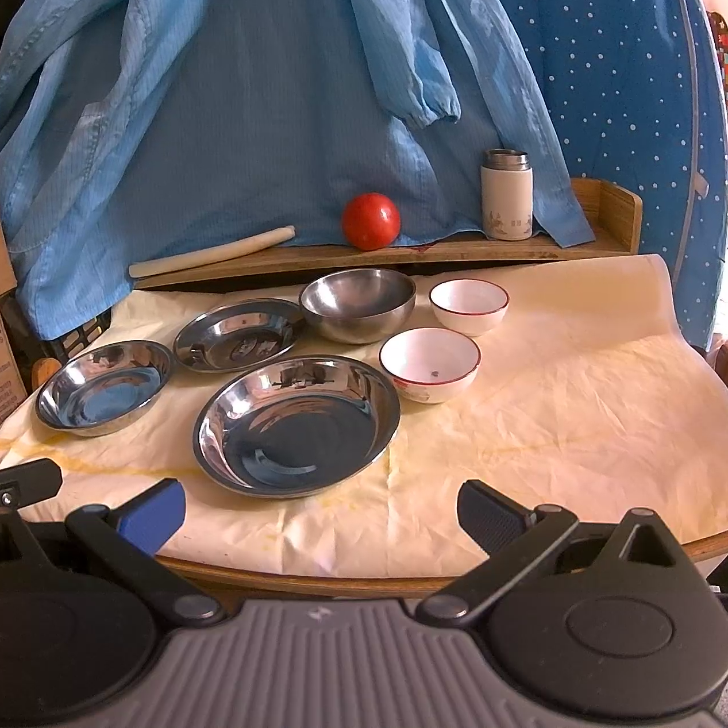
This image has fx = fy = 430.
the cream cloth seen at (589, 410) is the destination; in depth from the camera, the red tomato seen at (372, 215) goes closer
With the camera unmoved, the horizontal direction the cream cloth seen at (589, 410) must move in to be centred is left.
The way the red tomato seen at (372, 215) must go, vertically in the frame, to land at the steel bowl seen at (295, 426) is down.
